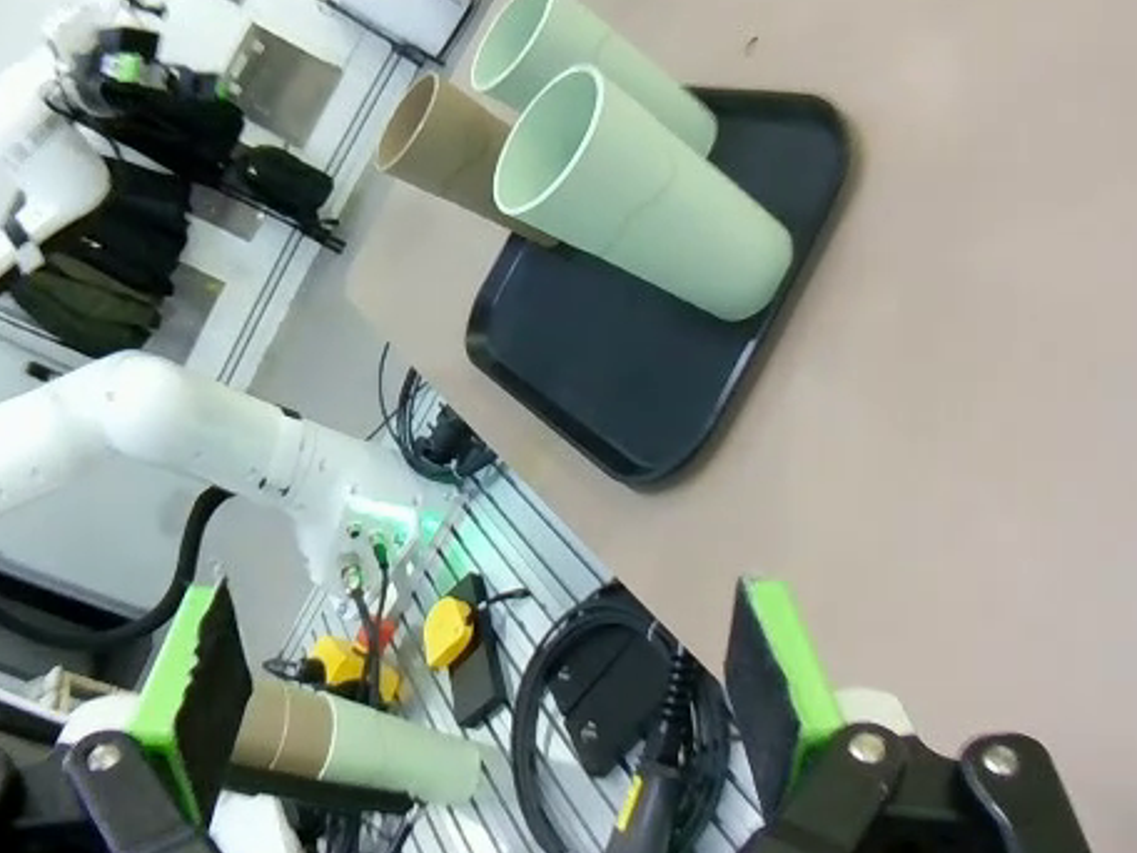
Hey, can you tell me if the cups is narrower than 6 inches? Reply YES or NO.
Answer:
YES
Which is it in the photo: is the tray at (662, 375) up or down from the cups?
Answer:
down
